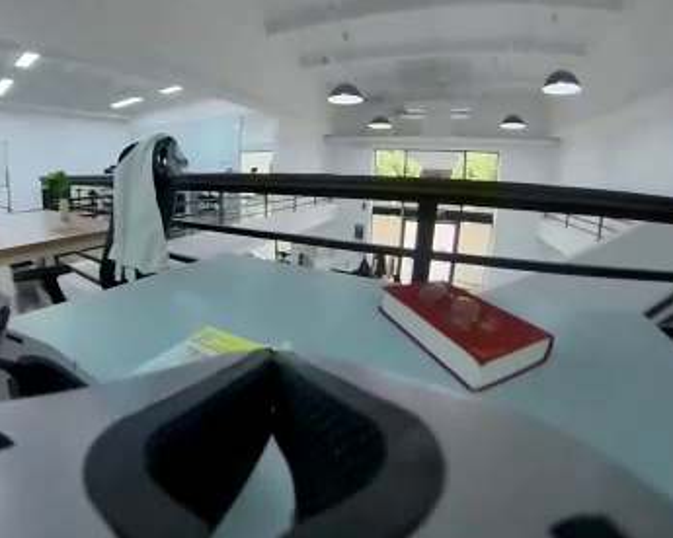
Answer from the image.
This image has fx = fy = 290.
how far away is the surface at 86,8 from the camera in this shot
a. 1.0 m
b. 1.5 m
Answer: b
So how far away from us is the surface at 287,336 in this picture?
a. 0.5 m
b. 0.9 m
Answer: a
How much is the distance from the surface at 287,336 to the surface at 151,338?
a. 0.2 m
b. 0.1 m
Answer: a
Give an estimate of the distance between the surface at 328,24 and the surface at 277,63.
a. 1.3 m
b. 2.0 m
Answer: a
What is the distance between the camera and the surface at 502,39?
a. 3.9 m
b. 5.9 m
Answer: a
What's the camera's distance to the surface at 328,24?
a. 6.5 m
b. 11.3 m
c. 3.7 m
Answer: c
